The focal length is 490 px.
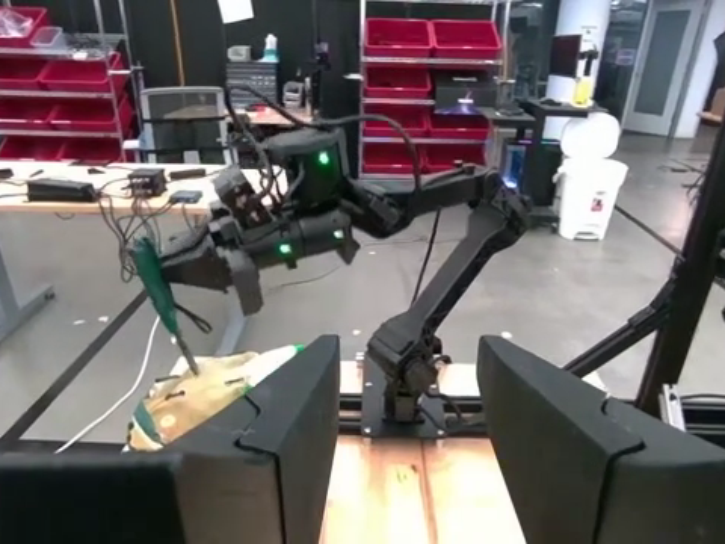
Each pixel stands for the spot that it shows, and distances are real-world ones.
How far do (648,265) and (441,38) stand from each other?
232.0cm

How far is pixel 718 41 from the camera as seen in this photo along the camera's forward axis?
459.5cm

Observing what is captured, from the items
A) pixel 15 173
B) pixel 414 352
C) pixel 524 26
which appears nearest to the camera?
pixel 414 352

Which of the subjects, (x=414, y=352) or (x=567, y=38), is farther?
(x=567, y=38)

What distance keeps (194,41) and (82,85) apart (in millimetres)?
934

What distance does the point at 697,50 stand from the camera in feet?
16.26

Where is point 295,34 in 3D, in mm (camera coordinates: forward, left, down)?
(4044, 554, -1964)

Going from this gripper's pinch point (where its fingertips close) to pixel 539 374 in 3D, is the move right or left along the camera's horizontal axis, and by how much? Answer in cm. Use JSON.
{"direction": "right", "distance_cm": 1.9}

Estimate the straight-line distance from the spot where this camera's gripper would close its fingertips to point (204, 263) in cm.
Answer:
41.9

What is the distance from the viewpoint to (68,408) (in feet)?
6.52

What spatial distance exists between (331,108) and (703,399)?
3.82 m

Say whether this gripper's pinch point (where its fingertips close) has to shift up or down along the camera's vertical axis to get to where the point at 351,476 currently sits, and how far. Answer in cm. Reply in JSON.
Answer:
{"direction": "down", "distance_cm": 25.7}

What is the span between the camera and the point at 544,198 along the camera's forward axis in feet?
12.41

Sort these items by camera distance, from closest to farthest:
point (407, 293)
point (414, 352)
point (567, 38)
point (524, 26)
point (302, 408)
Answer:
point (302, 408), point (414, 352), point (407, 293), point (567, 38), point (524, 26)

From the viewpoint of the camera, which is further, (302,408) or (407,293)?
(407,293)

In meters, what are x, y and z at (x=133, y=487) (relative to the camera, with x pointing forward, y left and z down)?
(0.036, 0.017, 0.016)

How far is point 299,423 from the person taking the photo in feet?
0.23

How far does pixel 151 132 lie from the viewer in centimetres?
283.2

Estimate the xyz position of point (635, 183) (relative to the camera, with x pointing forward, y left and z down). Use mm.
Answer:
(5038, -2844, -920)

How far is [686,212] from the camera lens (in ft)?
14.18

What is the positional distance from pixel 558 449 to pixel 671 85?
21.007ft

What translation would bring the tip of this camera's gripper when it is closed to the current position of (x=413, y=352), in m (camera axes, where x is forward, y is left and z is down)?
(0.567, -0.059, 0.092)

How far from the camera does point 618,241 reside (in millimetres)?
3788

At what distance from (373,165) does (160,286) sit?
3.98 metres

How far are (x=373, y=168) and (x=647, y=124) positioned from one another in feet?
10.86

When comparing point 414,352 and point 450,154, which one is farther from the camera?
point 450,154

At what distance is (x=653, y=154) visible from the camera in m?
5.36
